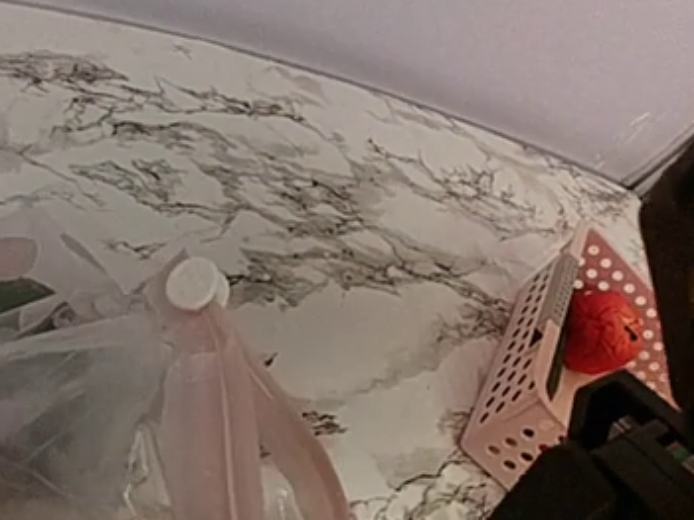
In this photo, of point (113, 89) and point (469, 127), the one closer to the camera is point (113, 89).
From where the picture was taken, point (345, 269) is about 45 cm away.
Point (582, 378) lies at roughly 51 cm from the camera.
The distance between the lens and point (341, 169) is 51 cm.
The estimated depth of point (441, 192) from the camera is 56 cm.
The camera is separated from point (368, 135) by 55 cm.
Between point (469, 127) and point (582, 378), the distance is 28 cm.
